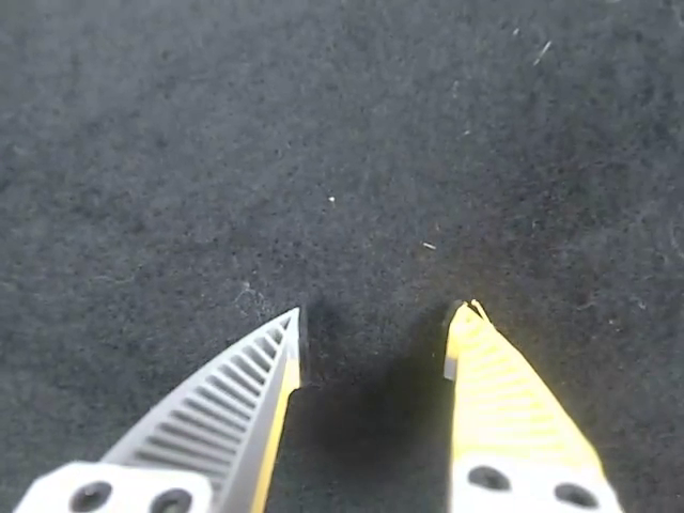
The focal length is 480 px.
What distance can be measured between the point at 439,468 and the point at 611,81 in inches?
4.38

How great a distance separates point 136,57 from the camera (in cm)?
10.6

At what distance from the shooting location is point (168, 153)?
0.11 meters

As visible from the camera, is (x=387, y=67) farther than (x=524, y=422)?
Yes

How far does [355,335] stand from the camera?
128 mm

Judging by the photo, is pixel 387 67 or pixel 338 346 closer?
pixel 387 67

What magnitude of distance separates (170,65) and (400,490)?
12.9 centimetres

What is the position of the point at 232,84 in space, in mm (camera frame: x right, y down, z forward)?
(-22, -37, 109)

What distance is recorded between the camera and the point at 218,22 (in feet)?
0.34

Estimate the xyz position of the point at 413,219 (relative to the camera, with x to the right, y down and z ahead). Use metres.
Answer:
(0.020, -0.008, 0.119)

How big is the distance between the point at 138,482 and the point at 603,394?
124 mm

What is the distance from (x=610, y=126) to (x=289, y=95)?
7.5cm

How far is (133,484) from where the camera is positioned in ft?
0.23

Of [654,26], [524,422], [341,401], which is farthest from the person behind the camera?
[341,401]

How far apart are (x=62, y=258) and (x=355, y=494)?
104 millimetres

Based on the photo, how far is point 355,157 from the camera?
4.50 inches

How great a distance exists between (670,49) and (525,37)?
34 millimetres

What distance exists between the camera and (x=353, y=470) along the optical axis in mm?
141

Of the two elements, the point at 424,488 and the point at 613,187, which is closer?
the point at 613,187

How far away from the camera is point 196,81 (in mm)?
108

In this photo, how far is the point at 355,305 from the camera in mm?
126

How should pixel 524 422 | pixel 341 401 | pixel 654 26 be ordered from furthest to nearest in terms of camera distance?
pixel 341 401 → pixel 654 26 → pixel 524 422

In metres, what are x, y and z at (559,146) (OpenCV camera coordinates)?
(0.054, -0.024, 0.115)
